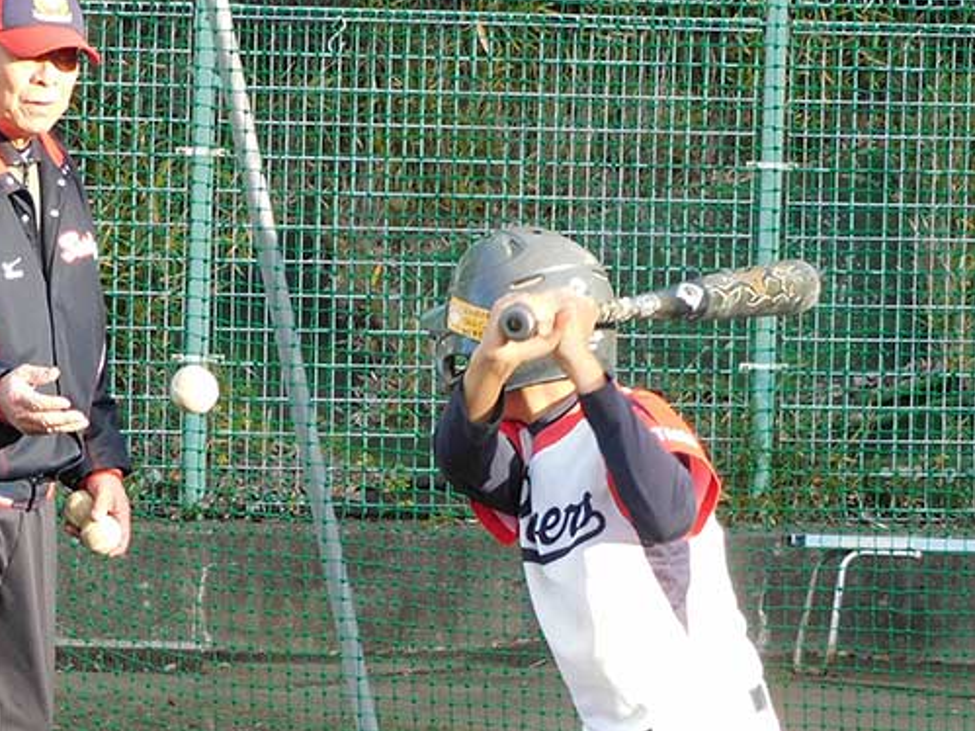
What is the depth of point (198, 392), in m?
11.45
